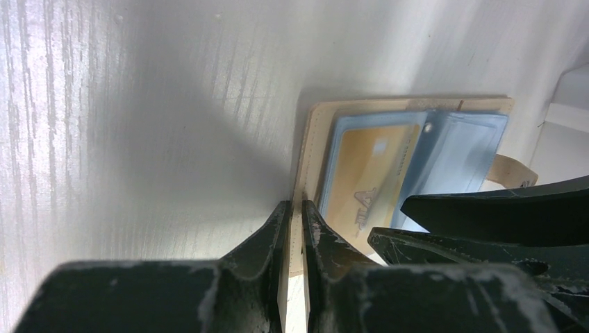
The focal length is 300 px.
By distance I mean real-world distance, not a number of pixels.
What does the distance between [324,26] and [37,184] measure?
0.116 meters

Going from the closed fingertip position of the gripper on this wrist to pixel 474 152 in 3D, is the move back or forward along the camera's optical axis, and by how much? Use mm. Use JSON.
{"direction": "forward", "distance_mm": 39}

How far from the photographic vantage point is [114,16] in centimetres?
8.8

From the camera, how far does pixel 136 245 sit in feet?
0.401

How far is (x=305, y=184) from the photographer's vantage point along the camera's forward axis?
0.143m

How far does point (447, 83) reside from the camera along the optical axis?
0.539ft

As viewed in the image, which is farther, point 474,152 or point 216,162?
point 474,152

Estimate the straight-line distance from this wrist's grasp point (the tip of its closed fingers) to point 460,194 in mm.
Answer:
86

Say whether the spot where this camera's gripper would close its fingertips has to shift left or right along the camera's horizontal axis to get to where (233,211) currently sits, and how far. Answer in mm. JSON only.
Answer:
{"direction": "left", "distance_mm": 28}

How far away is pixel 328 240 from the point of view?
9.2 cm

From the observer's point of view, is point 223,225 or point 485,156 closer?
point 223,225

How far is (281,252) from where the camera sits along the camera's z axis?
8.6cm

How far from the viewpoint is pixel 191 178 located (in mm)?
121

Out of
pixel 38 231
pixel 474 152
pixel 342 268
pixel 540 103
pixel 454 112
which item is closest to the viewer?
pixel 342 268

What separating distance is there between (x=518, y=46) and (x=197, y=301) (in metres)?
0.223

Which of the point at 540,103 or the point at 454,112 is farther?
the point at 540,103

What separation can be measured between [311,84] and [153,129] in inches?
2.54

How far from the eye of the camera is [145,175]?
0.112 m

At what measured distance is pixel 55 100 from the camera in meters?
0.090

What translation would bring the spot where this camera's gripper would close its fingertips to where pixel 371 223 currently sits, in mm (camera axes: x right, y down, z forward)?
(44, 14, 24)

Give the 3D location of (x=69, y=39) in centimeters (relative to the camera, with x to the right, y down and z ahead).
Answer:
(-6.6, -3.7, 8.5)

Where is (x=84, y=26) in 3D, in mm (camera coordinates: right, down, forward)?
(-62, -41, 86)

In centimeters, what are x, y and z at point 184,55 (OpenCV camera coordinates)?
(-3.9, -3.8, 10.0)

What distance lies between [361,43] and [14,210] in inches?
5.58

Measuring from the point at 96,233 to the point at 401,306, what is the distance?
12.0 cm

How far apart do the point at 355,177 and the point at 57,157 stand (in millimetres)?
120

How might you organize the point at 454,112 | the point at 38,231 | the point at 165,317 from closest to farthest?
the point at 165,317 < the point at 38,231 < the point at 454,112
